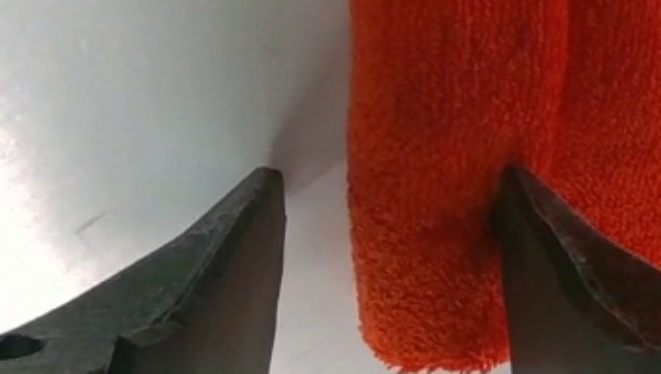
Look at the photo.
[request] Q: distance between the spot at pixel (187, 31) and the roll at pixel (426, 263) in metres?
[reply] ~0.056 m
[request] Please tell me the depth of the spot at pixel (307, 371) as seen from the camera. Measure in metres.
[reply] ~0.175 m
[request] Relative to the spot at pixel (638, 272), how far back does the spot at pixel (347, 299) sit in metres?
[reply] ~0.076 m
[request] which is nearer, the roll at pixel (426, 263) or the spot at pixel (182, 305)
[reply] the spot at pixel (182, 305)
